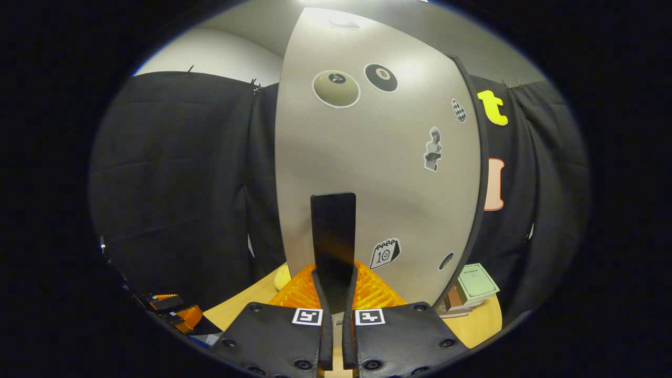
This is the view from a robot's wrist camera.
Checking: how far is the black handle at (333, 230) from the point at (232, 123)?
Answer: Roughly 1229 mm.
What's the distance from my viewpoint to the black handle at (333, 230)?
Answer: Roughly 101 mm.
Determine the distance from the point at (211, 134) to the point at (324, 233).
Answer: Roughly 1147 mm.
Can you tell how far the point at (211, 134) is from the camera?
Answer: Roughly 787 mm.
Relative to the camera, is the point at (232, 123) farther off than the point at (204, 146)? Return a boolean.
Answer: True
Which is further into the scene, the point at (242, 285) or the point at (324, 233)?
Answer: The point at (242, 285).
